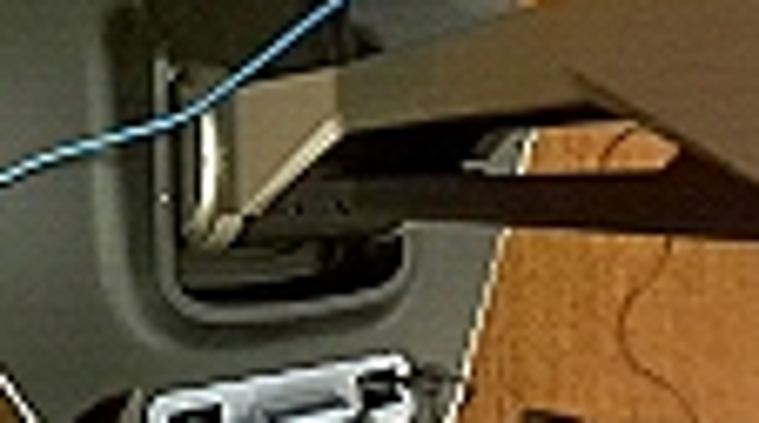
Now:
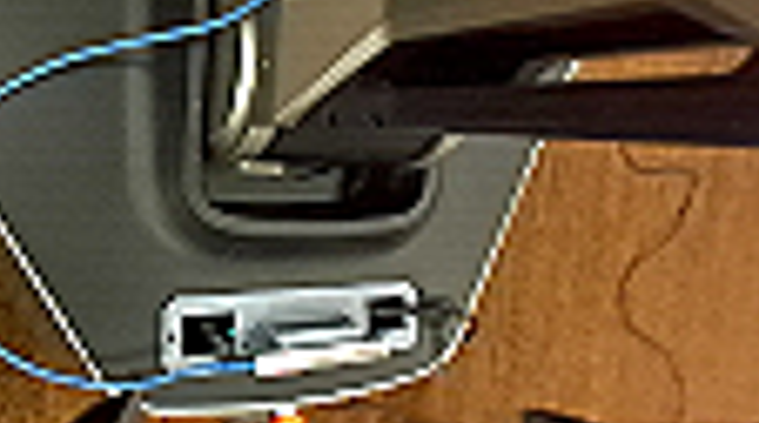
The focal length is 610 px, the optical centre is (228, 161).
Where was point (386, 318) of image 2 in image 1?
[380, 393]
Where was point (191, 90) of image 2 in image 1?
[158, 184]
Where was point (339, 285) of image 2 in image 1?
[327, 364]
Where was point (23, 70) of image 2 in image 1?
out of view
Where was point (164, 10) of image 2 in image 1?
[126, 105]
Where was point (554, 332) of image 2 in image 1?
[558, 378]
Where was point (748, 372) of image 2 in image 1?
out of view
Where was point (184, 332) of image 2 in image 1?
out of view
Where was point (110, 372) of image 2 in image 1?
out of view
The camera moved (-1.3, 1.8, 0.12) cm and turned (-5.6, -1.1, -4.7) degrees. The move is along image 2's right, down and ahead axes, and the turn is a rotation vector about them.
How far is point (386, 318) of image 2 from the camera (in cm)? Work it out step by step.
In image 1: (380, 393)
Lens distortion: small
Corrected for the turn = (380, 393) rotated by (5.6, 1.1, 4.7) degrees = (371, 340)
Parallax in y = 340 - 318 = 22 px
Pixels from centre = 340 - 161 = 179 px
Depth = (focal length × move down - pixels from centre × move ahead) / parallax = (610 × 1.8 - 179 × 0.12) / 22 = (1098 - 21.48) / 22 = 1076.52 / 22 = 48.9 cm
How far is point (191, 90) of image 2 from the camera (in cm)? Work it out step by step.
In image 1: (158, 184)
Lens distortion: small
Corrected for the turn = (158, 184) rotated by (5.6, 1.1, 4.7) degrees = (171, 119)
Parallax in y = 119 - 90 = 29 px
Pixels from centre = 119 - 161 = -42 px
Depth = (focal length × move down - pixels from centre × move ahead) / parallax = (610 × 1.8 - (-42) × 0.12) / 29 = (1098 - (-5.04)) / 29 = 1103.04 / 29 = 38.0 cm
